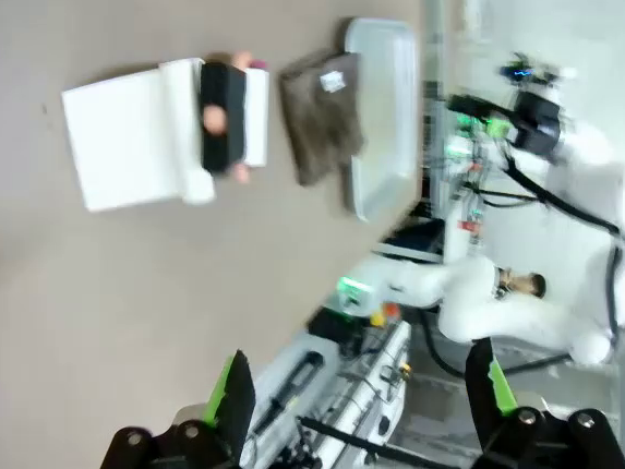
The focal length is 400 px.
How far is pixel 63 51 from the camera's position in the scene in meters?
0.24

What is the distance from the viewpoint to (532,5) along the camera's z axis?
2.44 meters

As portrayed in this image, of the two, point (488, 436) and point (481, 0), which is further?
point (481, 0)

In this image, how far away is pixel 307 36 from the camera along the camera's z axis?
19.60 inches

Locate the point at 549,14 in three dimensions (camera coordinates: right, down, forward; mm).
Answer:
(1863, -1746, 2398)

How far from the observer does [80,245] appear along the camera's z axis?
0.973ft

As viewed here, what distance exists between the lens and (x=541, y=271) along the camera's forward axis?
335.0 centimetres

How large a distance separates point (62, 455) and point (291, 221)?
42.0 cm

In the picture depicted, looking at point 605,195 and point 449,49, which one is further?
point 449,49

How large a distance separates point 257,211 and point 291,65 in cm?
19.6

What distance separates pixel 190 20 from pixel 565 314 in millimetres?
948

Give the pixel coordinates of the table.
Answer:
(142,268)

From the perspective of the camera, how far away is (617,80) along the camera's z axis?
227.1cm

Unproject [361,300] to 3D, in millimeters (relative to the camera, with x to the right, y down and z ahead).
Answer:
(131, 177, 1049)

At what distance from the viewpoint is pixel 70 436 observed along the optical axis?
0.977ft

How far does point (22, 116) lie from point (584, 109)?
11.340 ft

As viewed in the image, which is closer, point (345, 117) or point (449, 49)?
point (345, 117)

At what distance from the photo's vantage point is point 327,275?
69.4cm
